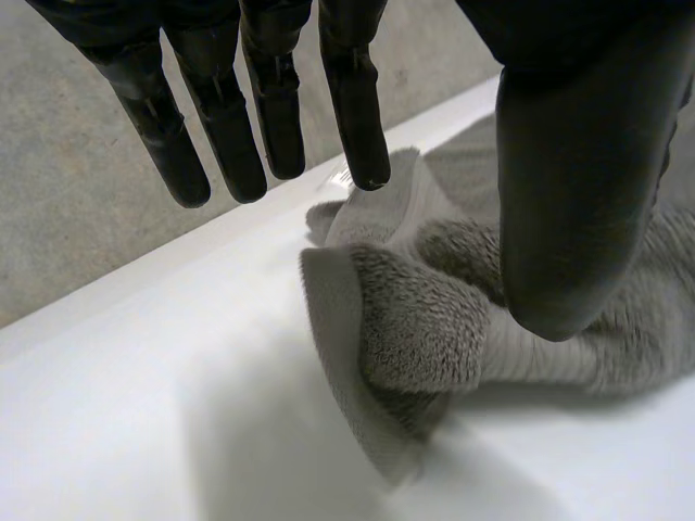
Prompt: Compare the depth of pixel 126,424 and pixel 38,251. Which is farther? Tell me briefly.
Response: Pixel 38,251 is deeper.

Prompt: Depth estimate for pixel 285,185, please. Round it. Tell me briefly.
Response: Somewhere near 26 inches.

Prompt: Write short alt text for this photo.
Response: A black robotic hand hovers over a crumpled grey towel on a white surface.

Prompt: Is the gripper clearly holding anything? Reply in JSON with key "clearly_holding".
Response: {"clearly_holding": false}

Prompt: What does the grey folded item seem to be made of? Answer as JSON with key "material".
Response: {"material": "terry cloth"}

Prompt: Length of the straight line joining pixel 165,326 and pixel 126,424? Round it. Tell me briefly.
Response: Just about 4 inches.

